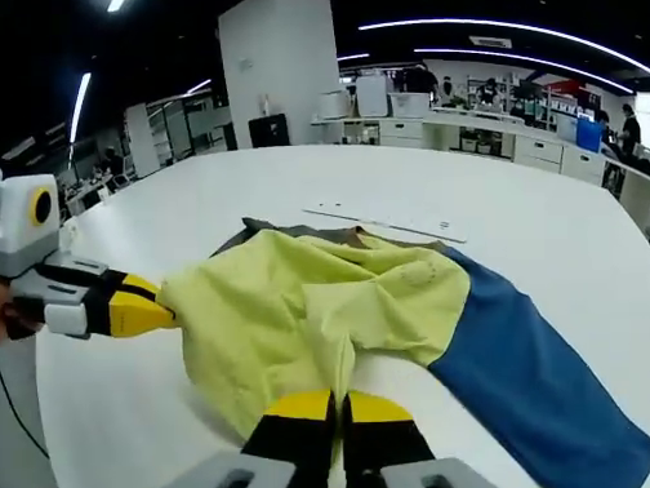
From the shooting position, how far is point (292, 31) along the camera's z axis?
223.4cm

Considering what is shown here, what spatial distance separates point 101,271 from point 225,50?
3.468 m

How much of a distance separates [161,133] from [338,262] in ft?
21.595

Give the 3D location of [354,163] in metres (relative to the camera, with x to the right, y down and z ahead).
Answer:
(0.086, -0.243, 0.791)

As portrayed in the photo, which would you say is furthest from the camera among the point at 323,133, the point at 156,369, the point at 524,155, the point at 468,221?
the point at 323,133

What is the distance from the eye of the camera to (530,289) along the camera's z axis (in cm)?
24.9

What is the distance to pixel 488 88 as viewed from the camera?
160.93 inches

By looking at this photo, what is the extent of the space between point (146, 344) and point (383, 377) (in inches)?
10.41

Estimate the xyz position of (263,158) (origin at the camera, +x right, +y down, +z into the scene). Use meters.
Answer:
(-0.258, -0.365, 1.093)

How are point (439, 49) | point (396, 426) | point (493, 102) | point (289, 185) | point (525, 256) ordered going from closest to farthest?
point (396, 426) < point (525, 256) < point (289, 185) < point (493, 102) < point (439, 49)

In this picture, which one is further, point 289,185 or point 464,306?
point 289,185

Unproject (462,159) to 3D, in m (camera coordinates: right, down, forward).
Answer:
(0.436, -0.278, 0.765)

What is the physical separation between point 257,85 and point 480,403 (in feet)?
10.116

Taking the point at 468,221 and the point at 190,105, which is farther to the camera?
the point at 190,105

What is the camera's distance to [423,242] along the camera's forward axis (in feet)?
1.207

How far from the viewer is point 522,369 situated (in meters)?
0.167

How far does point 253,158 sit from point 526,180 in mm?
1033

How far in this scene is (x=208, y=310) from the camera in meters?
0.163

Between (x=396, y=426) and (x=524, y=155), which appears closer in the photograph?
(x=396, y=426)

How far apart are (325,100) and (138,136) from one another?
4.810 metres

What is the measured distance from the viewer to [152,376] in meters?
0.212

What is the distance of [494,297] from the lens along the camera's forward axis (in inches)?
9.53

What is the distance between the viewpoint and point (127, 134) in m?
4.422
